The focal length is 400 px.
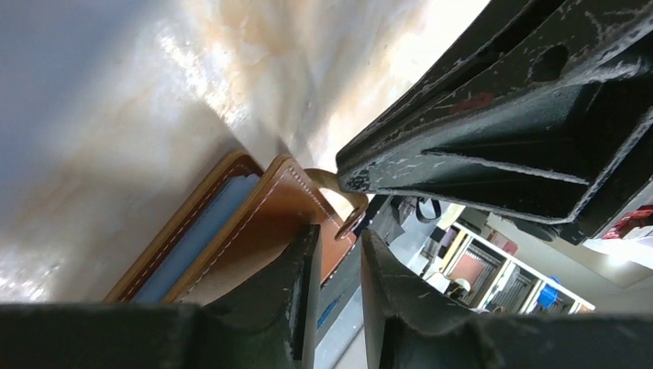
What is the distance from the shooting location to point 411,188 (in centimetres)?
14.2

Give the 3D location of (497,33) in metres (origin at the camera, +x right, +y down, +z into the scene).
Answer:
(0.046, -0.040, 0.104)

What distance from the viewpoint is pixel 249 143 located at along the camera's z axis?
12.6 centimetres

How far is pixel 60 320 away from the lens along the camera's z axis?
0.108ft

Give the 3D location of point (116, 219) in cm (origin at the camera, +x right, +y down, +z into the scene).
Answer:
(-5.1, 0.8, 9.7)

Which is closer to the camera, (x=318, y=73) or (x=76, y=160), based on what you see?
(x=76, y=160)

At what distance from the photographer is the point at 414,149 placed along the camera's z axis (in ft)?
0.41

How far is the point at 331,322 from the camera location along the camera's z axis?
0.41m

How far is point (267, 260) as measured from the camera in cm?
13.7

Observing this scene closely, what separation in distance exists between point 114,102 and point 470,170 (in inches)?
4.26

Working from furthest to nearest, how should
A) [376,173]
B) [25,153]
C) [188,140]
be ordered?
[376,173] → [188,140] → [25,153]

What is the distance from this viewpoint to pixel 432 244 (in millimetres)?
858

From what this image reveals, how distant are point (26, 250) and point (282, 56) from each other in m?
0.08

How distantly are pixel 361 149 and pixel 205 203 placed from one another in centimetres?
5.3

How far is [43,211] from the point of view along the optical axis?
0.263 feet

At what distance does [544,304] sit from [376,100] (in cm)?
345.5

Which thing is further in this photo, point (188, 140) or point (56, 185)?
point (188, 140)

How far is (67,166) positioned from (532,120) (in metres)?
0.12

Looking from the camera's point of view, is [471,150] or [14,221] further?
[471,150]

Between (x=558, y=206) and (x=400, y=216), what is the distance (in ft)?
0.80

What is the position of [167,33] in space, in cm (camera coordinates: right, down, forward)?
(-3.2, -3.1, 8.1)

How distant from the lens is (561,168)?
0.12 meters

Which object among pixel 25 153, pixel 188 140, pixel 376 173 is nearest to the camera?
pixel 25 153
